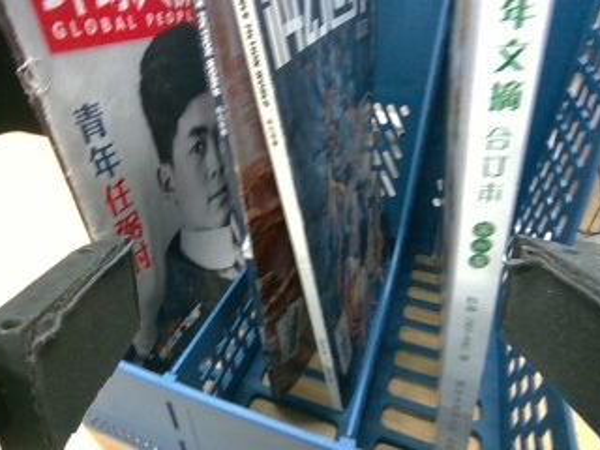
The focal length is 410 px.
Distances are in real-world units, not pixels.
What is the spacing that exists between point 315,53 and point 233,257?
0.588 ft

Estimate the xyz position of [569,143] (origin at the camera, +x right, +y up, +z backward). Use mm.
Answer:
(156, 47, -241)

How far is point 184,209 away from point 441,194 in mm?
213

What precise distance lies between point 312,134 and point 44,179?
1.517ft

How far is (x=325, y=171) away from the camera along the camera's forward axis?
216 mm

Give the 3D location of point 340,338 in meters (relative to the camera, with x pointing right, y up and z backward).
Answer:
(0.024, -0.067, -0.242)

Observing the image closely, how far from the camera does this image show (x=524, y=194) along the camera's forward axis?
1.059 ft

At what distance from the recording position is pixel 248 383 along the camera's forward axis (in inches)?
10.87

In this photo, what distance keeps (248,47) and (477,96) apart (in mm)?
79

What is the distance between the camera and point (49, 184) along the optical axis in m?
0.500

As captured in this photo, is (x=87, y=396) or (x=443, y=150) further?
(x=443, y=150)

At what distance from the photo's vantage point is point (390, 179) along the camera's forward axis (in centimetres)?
36.6

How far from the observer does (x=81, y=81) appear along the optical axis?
18.4cm

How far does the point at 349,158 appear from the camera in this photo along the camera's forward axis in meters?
0.266

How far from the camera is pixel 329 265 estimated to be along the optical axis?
220 mm

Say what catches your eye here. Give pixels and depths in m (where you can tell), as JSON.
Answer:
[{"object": "portrait", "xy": [194, 152], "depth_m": 0.278}, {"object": "rack", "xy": [407, 188]}]

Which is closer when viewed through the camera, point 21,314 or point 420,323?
point 21,314

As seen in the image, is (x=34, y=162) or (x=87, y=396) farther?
(x=34, y=162)
